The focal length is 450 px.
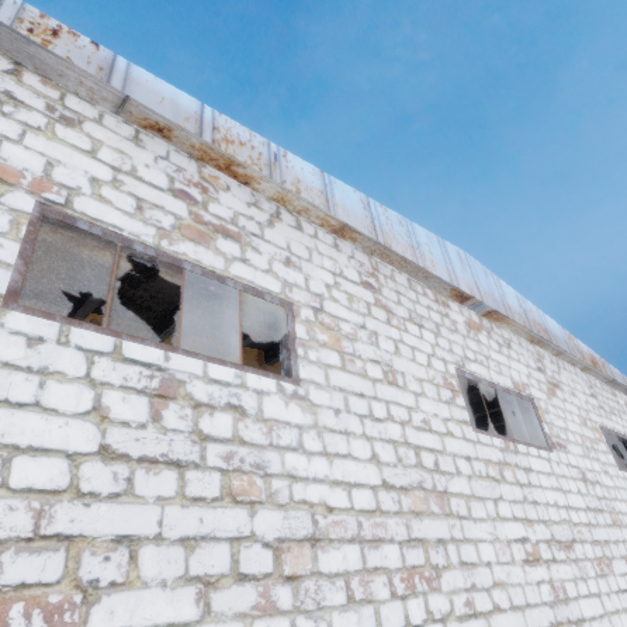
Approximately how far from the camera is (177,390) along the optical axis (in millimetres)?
3781

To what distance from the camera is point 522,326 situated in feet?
33.4

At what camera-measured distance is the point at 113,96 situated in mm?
4416

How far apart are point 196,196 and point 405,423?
3832mm

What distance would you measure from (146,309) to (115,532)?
6.15 m

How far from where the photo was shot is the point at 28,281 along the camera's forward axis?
283 inches

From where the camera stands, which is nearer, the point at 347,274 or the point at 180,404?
the point at 180,404

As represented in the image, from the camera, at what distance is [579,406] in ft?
37.2

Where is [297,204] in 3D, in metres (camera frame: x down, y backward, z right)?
(-1.52, -6.13, -0.24)

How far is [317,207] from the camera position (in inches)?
245

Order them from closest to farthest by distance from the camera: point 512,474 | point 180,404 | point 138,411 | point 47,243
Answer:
point 138,411 < point 180,404 < point 47,243 < point 512,474

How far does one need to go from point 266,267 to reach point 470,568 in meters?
4.24

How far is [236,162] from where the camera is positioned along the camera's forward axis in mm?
5370

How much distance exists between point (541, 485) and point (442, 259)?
4.13 metres

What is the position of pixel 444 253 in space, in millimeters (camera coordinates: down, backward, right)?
(-1171, -8817, 2492)

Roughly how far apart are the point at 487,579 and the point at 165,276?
20.8 feet

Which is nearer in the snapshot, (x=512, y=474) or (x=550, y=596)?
(x=550, y=596)

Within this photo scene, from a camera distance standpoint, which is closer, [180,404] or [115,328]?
[180,404]

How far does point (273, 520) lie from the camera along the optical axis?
12.9 ft

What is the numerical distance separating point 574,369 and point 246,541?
11.5m

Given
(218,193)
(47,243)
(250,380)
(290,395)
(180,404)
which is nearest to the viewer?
(180,404)

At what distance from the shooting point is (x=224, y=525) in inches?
141

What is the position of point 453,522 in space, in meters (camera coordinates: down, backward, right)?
(2.50, -5.77, 1.66)
